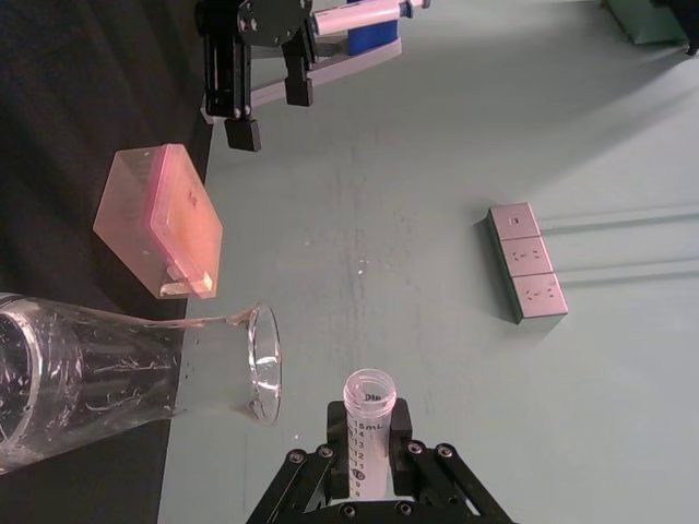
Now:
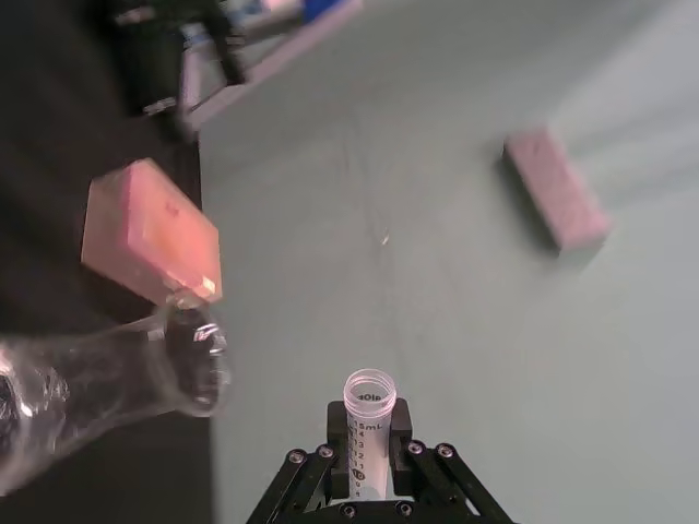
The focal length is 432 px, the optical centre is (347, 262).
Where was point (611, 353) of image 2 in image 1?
[548, 425]
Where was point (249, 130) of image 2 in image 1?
hidden
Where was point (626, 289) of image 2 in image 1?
[571, 369]
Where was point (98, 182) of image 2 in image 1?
[124, 155]
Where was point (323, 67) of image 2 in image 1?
[333, 93]
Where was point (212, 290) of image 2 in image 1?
[208, 287]
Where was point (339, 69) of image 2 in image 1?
[348, 100]
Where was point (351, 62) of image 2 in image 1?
[360, 97]
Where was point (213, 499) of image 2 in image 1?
[156, 504]
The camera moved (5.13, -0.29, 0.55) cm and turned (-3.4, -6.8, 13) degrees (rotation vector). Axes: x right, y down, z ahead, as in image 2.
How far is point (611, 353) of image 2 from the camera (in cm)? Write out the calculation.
Match in image 1: (548, 425)
Lens distortion: small
Without the rotation = (548, 425) rotated by (3.4, 6.8, -13) degrees = (641, 349)
Disparity in x = 641 − 611 = 30 px
Pixels from centre = 641 − 347 = 294 px
Depth = (focal length × move right − pixels from centre × move ahead) / disparity = (432 × 5.13 − 294 × 0.55) / 30 = (2216.16 − 161.7) / 30 = 2054.46 / 30 = 68.5 cm
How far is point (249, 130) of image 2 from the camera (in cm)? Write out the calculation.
Match in image 1: hidden, so can't triangulate
Depth ≈ 109.6 cm
